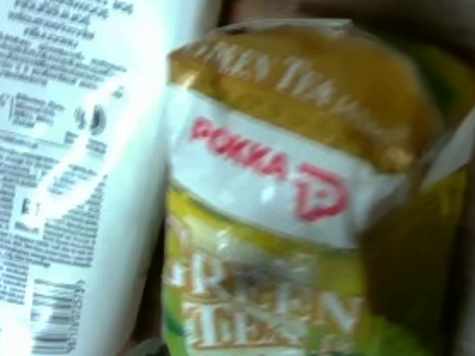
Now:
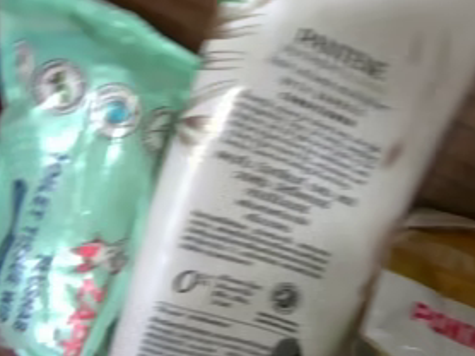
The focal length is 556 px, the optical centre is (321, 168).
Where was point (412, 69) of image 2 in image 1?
out of view
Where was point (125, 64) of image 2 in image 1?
out of view
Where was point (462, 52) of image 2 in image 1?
out of view
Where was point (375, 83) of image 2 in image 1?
out of view
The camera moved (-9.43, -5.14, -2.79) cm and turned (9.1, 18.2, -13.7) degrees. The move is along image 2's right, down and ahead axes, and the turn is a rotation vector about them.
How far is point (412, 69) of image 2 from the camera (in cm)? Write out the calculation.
Match in image 1: out of view, so can't triangulate
Depth ≈ 12.7 cm
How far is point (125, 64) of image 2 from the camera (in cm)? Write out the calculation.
Match in image 1: out of view, so can't triangulate
Depth ≈ 14.8 cm
